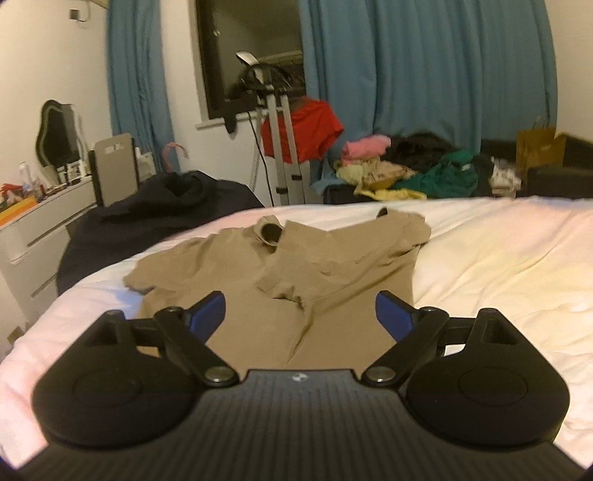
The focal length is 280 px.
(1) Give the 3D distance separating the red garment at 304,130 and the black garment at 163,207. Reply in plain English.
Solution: The real-world distance between the red garment at 304,130 and the black garment at 163,207 is approximately 763 mm.
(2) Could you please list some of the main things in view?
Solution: Bed, clothes, curtains, white drawers, mirror, gripper
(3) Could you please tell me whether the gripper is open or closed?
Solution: Open
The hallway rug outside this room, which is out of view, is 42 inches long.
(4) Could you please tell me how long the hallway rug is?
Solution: The hallway rug is 42 inches long.
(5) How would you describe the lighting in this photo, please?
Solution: Bright and fairly even
